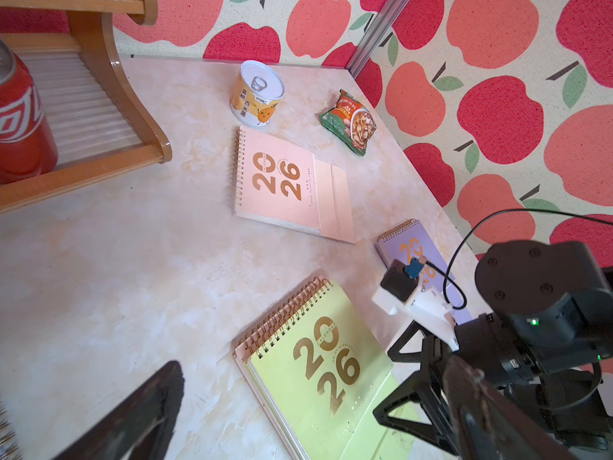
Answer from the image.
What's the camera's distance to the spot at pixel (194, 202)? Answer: 330 mm
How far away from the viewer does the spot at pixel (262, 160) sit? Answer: 401 mm
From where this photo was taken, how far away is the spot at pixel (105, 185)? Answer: 287 mm
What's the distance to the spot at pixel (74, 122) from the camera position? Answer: 295 mm
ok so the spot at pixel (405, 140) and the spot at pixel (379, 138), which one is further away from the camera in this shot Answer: The spot at pixel (405, 140)
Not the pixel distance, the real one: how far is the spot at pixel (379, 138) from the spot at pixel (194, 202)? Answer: 482 mm
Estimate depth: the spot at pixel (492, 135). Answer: 586 mm
